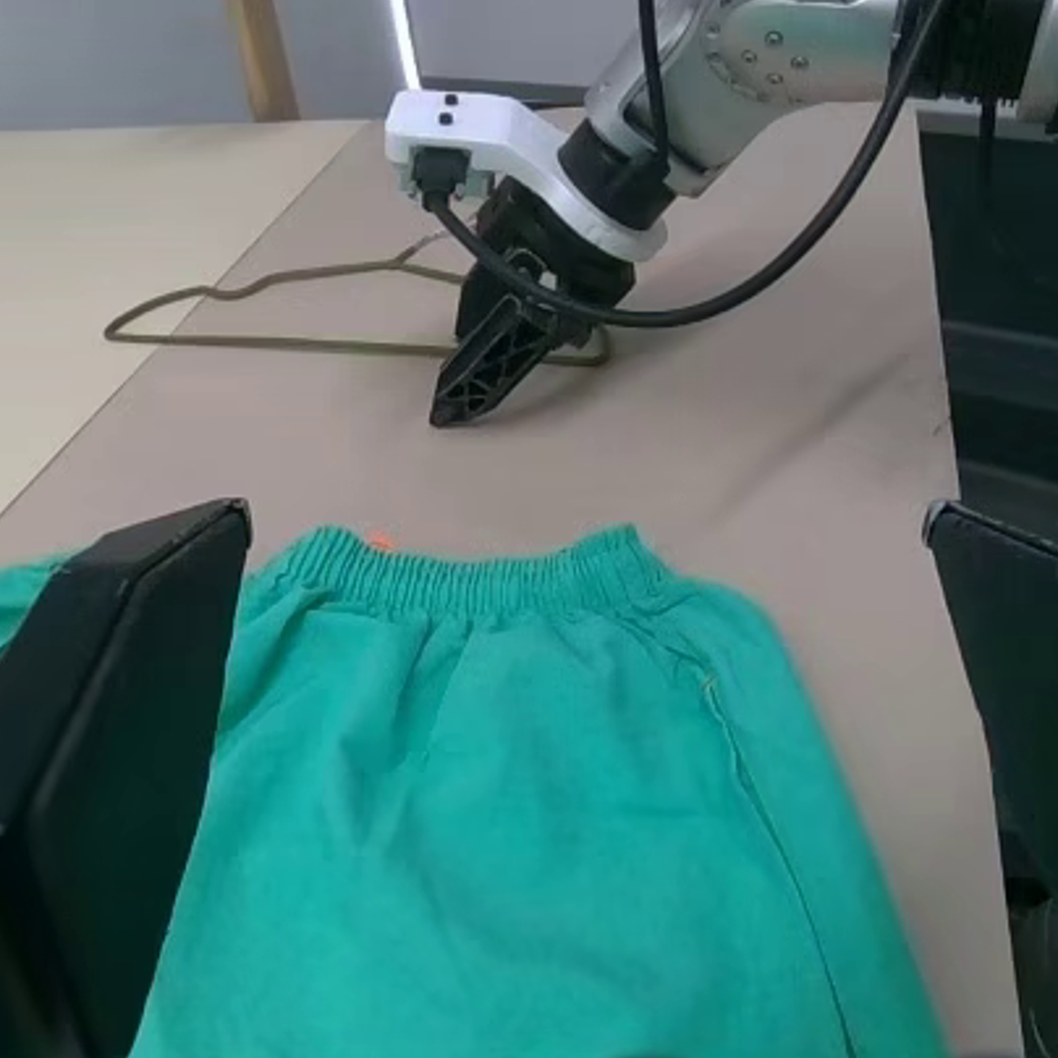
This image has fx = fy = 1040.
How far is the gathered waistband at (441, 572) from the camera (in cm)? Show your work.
Physical size: about 13.4 cm
Opposite edges: (263, 572), (671, 572)
Size in the image = 671 - 263 = 408 px
Depth = focal length * physical size / size in the image = 1040 * 13.4 / 408 = 34.2 cm
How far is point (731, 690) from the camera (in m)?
0.293
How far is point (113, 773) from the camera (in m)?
0.070
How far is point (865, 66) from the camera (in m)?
0.325
